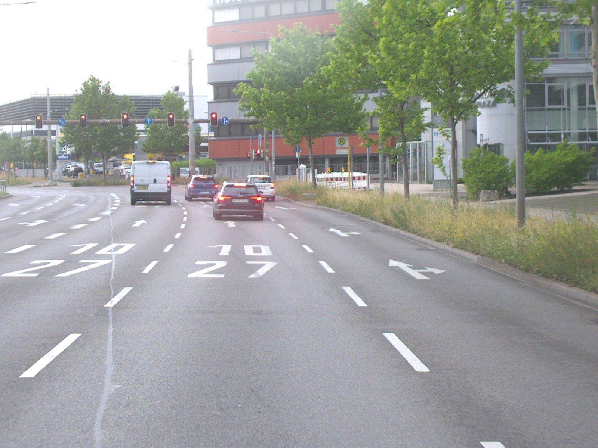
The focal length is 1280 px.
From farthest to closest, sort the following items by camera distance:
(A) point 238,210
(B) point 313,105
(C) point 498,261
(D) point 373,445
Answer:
(B) point 313,105
(A) point 238,210
(C) point 498,261
(D) point 373,445

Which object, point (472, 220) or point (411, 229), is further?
point (411, 229)

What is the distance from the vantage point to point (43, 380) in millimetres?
10258

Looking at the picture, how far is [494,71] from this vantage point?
3833 cm

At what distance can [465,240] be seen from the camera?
2989cm

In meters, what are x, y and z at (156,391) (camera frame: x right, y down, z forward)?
(-1.09, 1.28, 9.80)

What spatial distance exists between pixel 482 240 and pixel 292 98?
4549 cm

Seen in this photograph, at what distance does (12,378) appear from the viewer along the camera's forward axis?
34.6 ft

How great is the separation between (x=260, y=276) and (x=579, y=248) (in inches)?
208

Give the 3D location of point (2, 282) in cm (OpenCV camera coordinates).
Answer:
(-466, 92, 2003)

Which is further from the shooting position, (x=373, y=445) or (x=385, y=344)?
(x=385, y=344)

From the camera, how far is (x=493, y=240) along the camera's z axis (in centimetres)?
2720

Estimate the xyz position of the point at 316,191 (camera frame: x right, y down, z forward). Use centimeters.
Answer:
(102, -187, 7330)

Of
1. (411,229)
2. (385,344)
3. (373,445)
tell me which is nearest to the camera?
(373,445)

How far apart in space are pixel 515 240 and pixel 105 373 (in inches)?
610

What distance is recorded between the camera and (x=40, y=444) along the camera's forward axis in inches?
305

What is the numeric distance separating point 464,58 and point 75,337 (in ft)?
77.5

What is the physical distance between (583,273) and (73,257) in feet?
36.9

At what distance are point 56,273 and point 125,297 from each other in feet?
15.2

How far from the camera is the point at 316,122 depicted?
71886 mm

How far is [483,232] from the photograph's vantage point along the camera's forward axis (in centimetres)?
2915

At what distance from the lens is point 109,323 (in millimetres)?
14501
